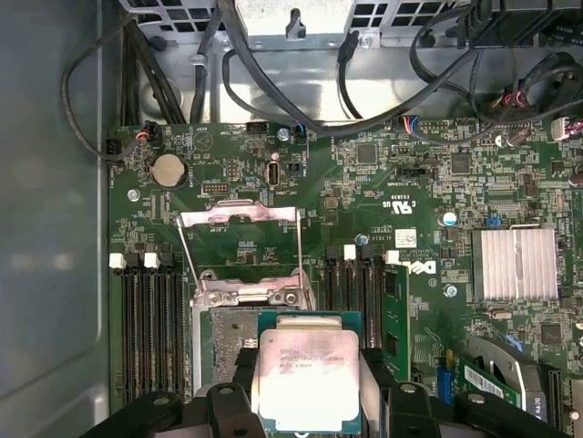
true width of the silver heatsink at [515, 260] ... 5 cm
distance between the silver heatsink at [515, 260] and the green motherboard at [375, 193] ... 9 cm
